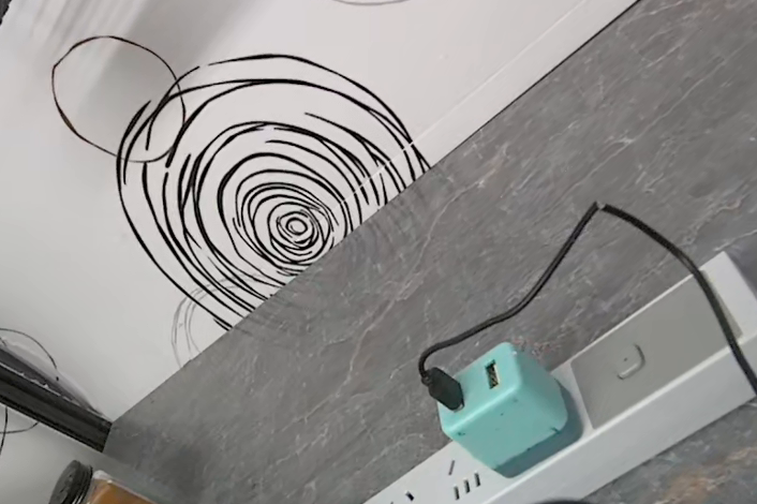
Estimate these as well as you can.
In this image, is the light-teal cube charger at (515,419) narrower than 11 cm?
yes
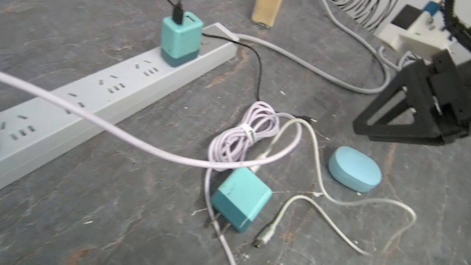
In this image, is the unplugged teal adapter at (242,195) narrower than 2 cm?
no
